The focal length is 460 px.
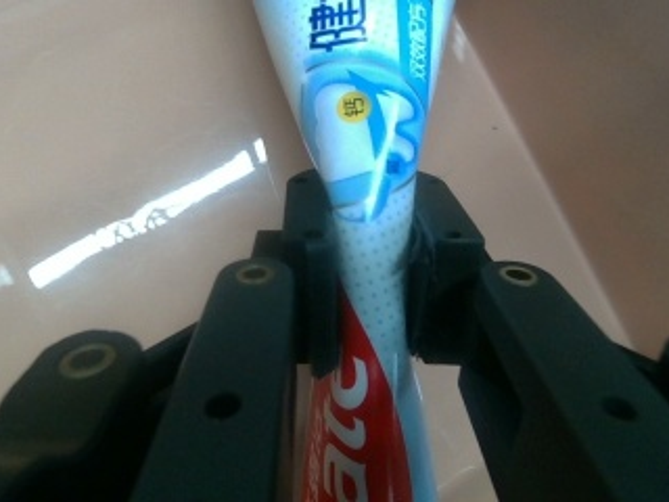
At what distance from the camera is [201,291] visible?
0.13m

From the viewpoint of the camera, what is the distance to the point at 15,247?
11.7 centimetres

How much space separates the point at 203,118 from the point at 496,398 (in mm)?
103

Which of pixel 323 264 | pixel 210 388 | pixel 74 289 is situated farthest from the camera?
pixel 74 289

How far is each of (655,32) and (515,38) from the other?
0.116ft

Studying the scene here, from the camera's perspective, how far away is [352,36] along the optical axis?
0.09 metres

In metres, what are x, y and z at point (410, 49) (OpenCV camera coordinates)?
(0.015, -0.039, 0.086)

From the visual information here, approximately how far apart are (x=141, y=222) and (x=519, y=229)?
0.11 m

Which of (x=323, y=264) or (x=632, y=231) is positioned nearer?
(x=323, y=264)

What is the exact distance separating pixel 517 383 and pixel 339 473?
48mm

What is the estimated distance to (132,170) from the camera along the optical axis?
0.12 m

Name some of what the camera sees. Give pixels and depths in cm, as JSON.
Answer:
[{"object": "toothpaste tube", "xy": [368, 126], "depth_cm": 8.7}]

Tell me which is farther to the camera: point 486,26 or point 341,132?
point 486,26

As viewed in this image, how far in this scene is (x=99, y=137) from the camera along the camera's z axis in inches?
4.78

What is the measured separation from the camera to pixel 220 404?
0.06 meters

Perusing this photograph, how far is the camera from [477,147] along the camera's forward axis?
0.443 ft

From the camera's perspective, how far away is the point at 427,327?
0.09m

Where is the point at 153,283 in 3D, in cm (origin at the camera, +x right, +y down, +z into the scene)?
(-5.0, 0.9, 12.4)
